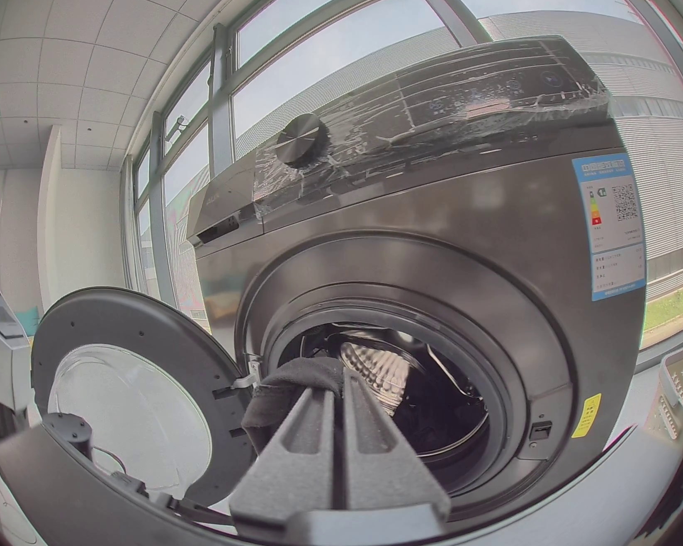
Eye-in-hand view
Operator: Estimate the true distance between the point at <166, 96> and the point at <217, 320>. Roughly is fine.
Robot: Just about 325 centimetres.
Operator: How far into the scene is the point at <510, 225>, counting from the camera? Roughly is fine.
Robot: It's roughly 13 centimetres from the lens.
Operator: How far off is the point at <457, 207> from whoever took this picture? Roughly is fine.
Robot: 15 centimetres.
